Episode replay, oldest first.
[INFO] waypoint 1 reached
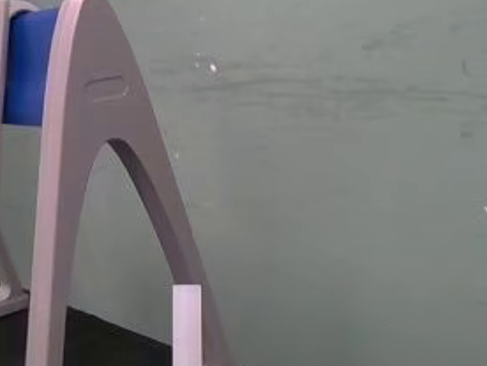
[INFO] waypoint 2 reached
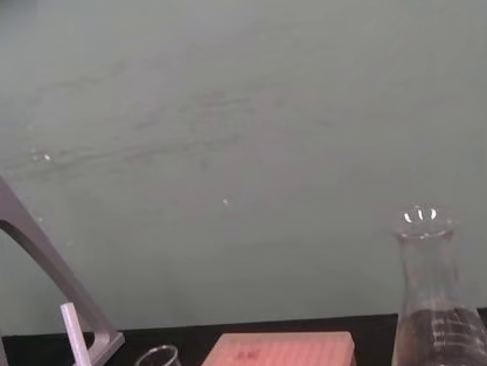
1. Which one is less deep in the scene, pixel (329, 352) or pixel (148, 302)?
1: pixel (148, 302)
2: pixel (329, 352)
2: pixel (329, 352)
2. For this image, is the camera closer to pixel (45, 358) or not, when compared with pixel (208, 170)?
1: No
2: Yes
2: Yes
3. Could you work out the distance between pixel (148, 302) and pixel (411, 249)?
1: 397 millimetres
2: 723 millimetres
2: 723 millimetres
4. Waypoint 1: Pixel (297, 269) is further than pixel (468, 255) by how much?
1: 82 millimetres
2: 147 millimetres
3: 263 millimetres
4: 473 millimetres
2: 147 millimetres
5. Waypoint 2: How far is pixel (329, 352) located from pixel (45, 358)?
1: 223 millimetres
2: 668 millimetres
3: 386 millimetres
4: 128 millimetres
3: 386 millimetres
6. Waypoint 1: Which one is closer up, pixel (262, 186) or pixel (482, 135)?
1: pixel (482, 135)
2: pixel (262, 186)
1: pixel (482, 135)
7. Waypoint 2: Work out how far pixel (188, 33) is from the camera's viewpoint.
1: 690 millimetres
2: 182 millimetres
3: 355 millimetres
1: 690 millimetres
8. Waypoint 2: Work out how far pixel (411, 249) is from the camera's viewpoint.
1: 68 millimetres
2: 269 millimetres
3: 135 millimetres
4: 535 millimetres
2: 269 millimetres
